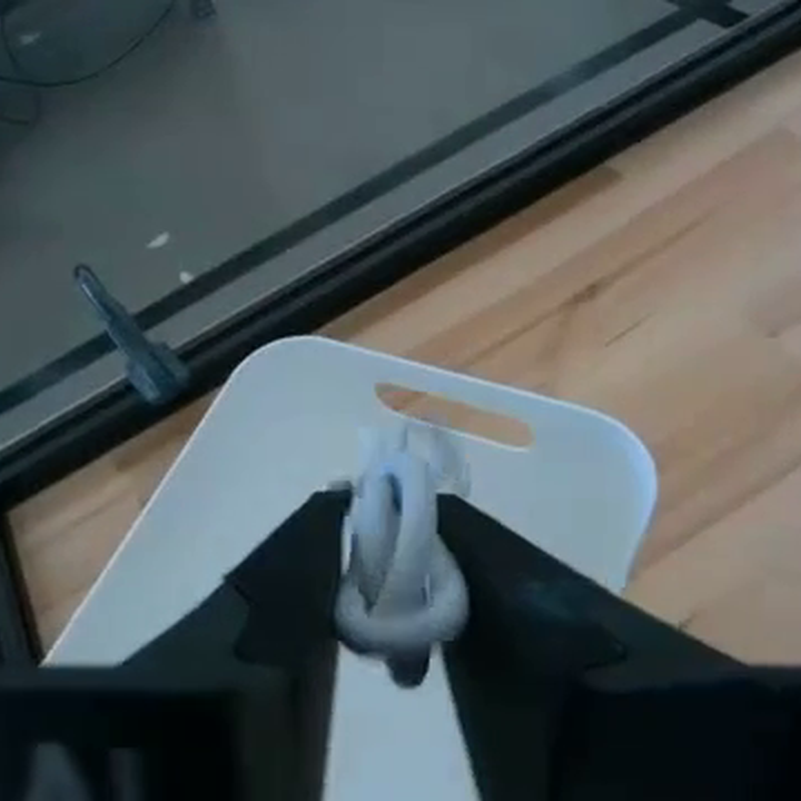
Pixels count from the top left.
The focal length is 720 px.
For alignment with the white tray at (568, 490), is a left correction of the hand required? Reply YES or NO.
NO

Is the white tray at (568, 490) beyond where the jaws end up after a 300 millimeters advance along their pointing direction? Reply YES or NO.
NO

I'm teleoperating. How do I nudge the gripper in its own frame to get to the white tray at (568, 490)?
right by 68 millimeters, down by 50 millimeters, forward by 116 millimeters

